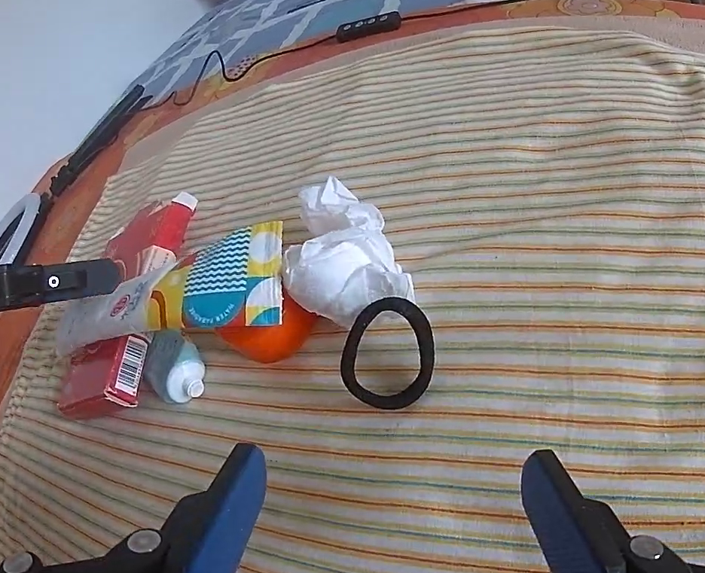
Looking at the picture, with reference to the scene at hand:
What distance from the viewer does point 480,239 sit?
202 mm

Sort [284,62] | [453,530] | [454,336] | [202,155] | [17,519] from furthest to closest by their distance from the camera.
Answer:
[284,62] > [202,155] > [17,519] > [454,336] > [453,530]

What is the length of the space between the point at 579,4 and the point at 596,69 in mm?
185

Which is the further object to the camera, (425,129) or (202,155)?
(202,155)

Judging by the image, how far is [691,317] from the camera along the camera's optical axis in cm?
14.3

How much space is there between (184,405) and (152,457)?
0.109 feet

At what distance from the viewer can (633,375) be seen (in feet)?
0.469

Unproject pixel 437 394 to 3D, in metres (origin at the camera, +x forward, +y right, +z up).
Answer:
(0.171, 0.032, -0.041)

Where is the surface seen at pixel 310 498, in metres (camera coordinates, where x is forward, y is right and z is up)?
(0.168, -0.017, -0.082)

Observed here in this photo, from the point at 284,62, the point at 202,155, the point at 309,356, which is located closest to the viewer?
the point at 309,356

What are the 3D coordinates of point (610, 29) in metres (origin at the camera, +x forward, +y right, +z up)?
(0.257, 0.178, 0.190)

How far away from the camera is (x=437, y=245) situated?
0.690 ft

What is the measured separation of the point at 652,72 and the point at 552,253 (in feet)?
0.529

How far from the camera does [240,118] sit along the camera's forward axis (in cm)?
37.4

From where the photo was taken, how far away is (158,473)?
8.08 inches

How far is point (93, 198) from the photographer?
1.677 ft

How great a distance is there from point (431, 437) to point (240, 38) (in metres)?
0.787

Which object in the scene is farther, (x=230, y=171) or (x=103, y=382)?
(x=230, y=171)

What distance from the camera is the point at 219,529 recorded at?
7.8 cm

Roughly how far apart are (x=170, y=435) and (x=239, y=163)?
20.3cm

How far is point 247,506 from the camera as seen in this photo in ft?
0.304

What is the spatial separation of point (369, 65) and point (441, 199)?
16.6cm

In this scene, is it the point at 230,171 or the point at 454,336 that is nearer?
the point at 454,336
